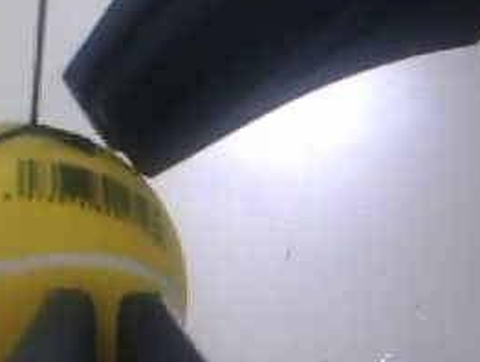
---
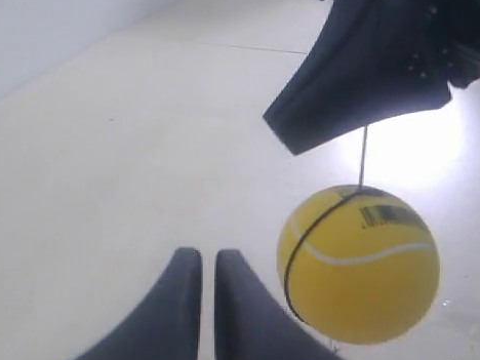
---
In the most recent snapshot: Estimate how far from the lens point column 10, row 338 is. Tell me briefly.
I'd estimate 13.3 in.
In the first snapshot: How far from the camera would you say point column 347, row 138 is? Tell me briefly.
It's about 17.8 in away.
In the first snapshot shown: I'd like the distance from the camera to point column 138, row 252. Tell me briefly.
Maybe 5.0 in.
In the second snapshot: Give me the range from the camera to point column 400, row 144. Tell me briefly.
21.3 in or so.
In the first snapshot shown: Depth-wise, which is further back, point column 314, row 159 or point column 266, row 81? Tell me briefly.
Point column 314, row 159 is the farther one.
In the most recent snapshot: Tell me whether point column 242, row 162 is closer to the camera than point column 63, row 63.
yes
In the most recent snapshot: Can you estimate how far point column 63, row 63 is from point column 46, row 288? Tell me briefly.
About 19.0 in, straight-line.
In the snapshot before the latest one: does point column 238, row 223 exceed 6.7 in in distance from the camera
yes
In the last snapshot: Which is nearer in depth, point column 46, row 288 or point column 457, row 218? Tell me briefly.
The closer one is point column 46, row 288.
